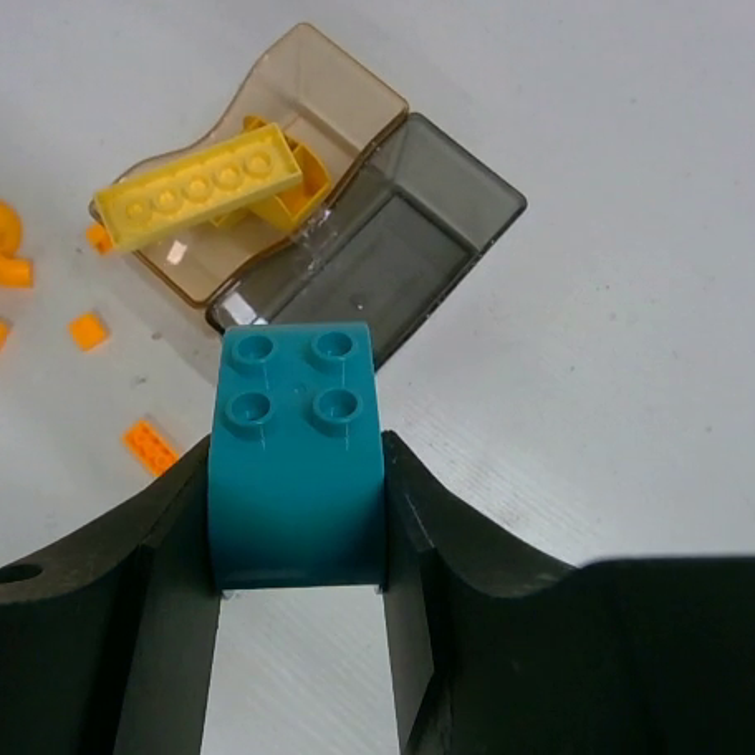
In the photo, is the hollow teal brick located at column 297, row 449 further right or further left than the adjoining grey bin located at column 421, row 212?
Left

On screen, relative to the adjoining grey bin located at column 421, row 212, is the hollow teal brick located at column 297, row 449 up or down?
Down

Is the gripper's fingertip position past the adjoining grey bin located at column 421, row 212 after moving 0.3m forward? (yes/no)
Yes

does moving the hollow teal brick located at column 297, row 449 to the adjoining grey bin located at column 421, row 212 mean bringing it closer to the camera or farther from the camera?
Farther

